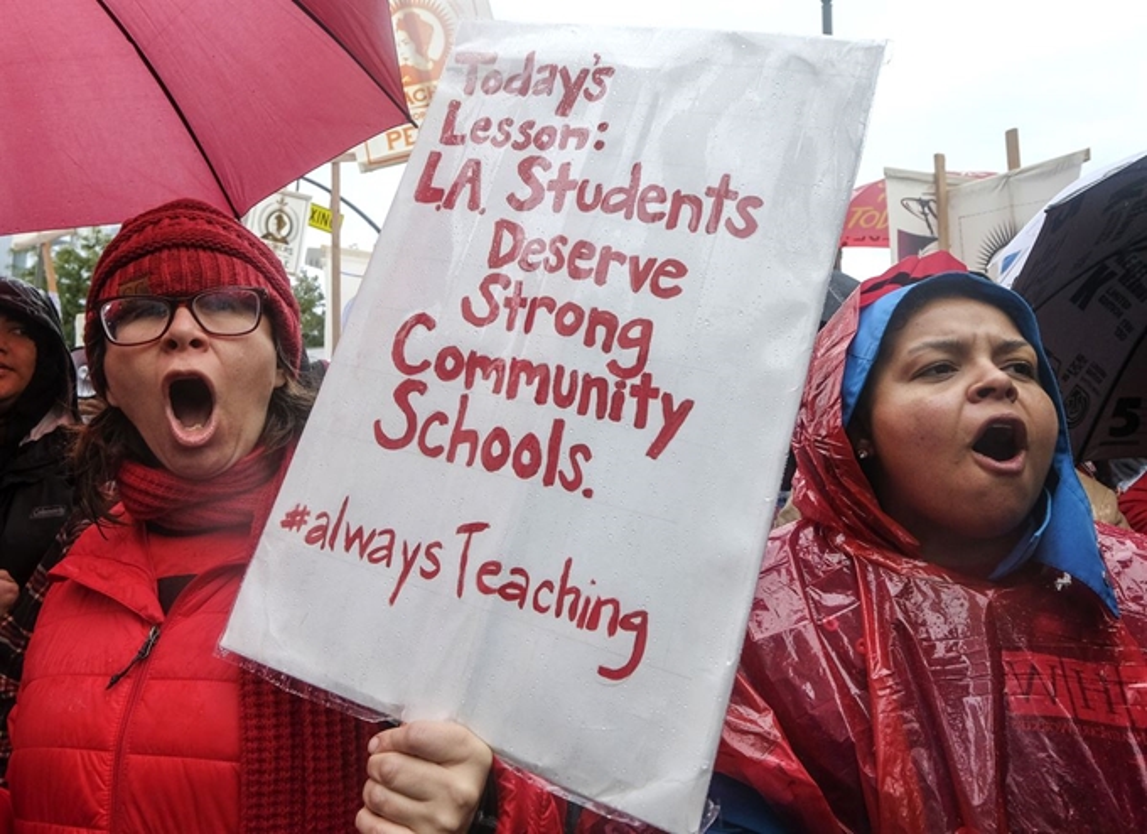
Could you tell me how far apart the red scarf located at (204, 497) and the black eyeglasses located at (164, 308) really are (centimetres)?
Straight line: 16.5 centimetres.
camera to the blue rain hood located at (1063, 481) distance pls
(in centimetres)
Around 116.3 centimetres.
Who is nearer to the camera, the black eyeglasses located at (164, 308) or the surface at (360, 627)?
The nearer one is the surface at (360, 627).
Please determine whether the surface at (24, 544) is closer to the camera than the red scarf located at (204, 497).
no
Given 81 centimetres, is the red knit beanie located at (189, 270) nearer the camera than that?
no
